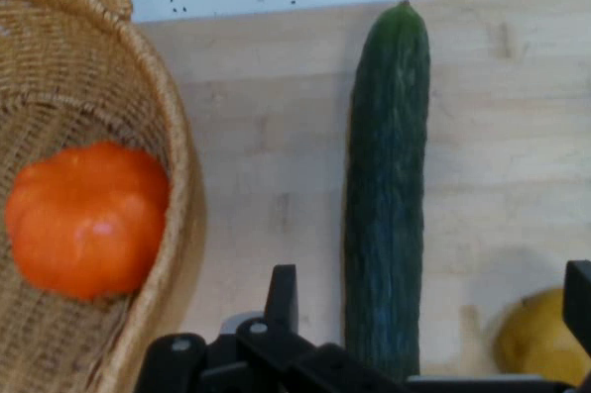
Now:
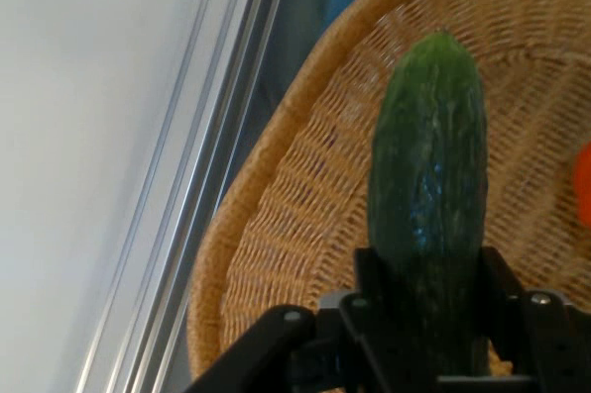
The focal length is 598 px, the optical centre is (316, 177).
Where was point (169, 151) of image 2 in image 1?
out of view
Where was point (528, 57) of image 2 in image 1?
[23, 104]
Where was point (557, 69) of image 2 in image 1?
[48, 113]
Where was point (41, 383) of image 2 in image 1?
out of view
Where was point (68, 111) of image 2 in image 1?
out of view
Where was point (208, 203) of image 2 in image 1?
out of view
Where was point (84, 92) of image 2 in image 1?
out of view
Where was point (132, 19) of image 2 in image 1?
out of view
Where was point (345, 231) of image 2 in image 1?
out of view
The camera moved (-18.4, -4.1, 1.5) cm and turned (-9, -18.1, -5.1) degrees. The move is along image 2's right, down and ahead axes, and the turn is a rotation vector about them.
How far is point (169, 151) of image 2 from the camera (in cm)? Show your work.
In image 1: out of view, so can't triangulate
Depth ≈ 50.7 cm
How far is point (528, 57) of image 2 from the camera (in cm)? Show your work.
In image 1: (23, 104)
Lens distortion: small
Without the rotation = (23, 104) rotated by (9, 18.1, 5.1) degrees = (237, 1)
Parallax in x = 237 - 528 = -291 px
Pixels from centre = 237 - 316 = -79 px
Depth = (focal length * move right - pixels from centre * move ahead) / parallax = (598 * (-18.4) - (-79) * 1.5) / (-291) = (-11003.2 - (-118.5)) / (-291) = -10884.7 / (-291) = 37.4 cm
